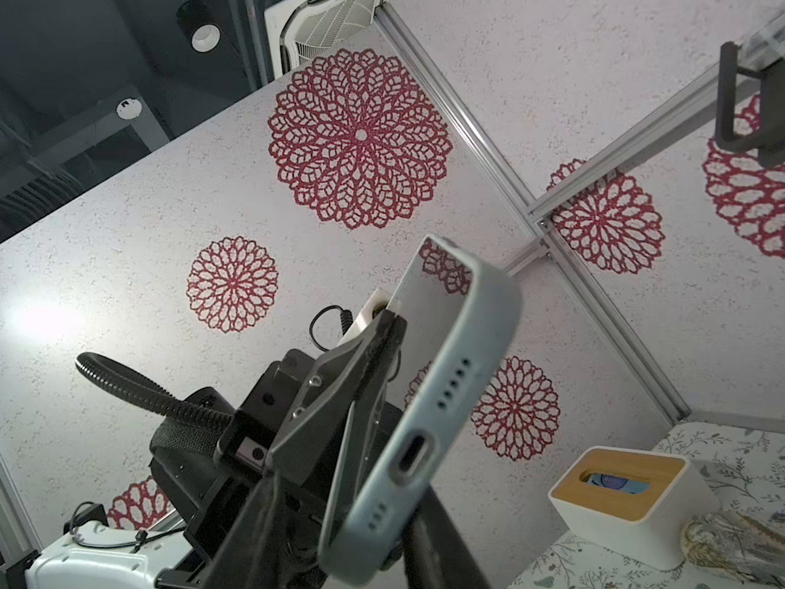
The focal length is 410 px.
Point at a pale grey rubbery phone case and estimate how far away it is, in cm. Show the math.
Location: (476, 344)
Opposite edges: (350, 584), (481, 260)
Size in pixels = √((481 − 350)² + (584 − 260)²) = 349 px
True size ≈ 6.8 cm
Distance from the camera = focal length × true size ÷ size in pixels = 410 × 6.8 ÷ 349 = 8.0 cm
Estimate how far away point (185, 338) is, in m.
0.732
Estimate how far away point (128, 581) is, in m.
0.302
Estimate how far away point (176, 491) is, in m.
0.264
